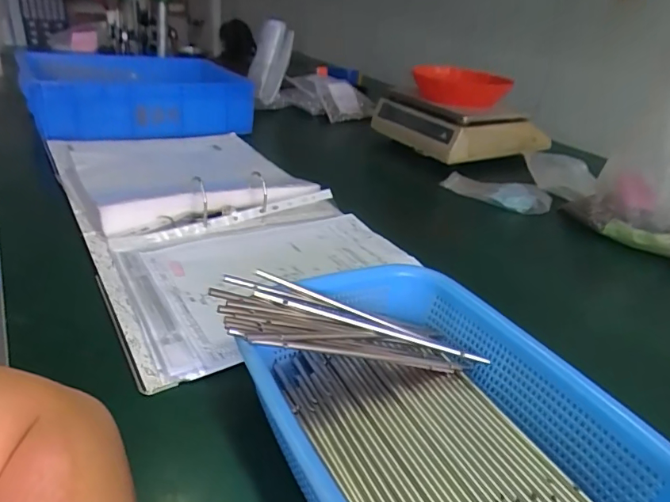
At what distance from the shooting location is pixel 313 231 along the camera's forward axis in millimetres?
611

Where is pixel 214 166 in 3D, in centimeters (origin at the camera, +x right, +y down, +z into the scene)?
(-19.5, -13.6, 75.1)

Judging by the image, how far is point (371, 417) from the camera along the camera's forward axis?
35.7cm

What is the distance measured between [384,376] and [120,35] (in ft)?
3.312

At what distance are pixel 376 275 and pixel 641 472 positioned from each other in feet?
0.770

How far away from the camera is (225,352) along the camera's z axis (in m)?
0.388

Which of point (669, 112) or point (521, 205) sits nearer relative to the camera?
point (669, 112)

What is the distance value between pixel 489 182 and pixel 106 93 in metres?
0.675

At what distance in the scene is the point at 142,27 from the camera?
1174 millimetres

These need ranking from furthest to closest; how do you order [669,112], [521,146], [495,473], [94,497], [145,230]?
[521,146] → [669,112] → [145,230] → [495,473] → [94,497]

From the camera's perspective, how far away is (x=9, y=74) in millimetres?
946

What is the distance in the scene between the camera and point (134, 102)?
787 mm

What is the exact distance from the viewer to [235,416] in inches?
13.77

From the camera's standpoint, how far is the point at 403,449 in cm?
33.3

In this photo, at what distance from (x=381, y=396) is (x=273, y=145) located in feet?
2.992

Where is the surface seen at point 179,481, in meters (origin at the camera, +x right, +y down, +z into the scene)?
(-0.106, 0.157, 0.316)

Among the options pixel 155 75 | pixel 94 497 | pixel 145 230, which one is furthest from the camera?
pixel 155 75

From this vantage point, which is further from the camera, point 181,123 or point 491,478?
point 181,123

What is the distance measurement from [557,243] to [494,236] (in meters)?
0.102

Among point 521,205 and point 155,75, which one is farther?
point 155,75

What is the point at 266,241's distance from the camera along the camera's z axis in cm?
57.5

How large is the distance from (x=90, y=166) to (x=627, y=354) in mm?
897

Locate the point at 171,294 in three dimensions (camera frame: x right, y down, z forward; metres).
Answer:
(-0.160, 0.042, 0.454)
